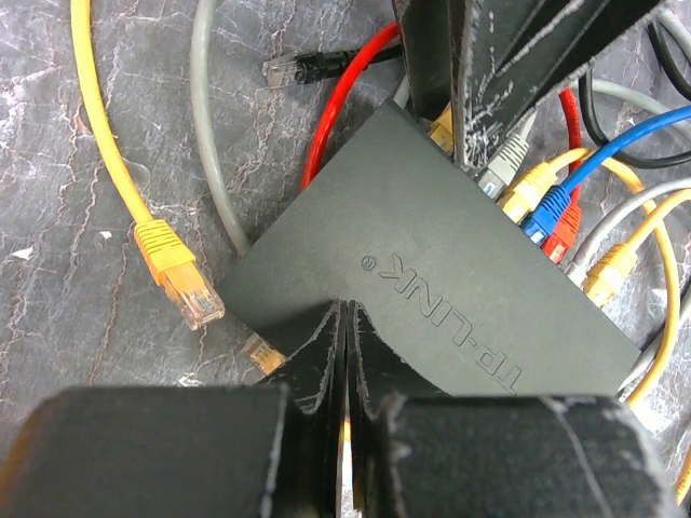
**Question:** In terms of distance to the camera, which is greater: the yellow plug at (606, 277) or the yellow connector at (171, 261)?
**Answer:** The yellow plug

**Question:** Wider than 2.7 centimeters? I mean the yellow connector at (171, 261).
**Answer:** Nope

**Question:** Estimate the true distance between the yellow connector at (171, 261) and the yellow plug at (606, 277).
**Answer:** 187 millimeters

